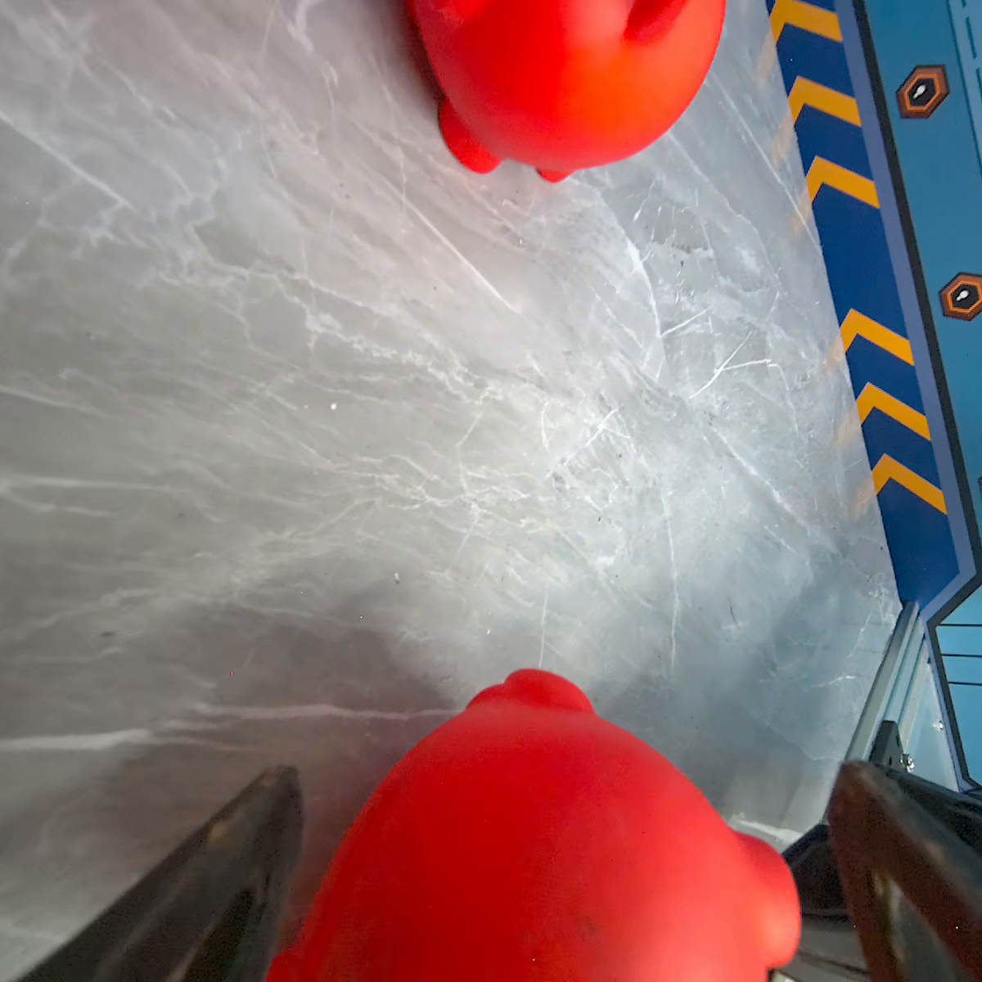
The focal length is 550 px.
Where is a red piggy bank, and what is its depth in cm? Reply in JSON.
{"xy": [569, 79], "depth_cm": 16.9}
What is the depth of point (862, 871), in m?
0.09
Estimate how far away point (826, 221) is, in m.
0.63
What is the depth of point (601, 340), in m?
0.27
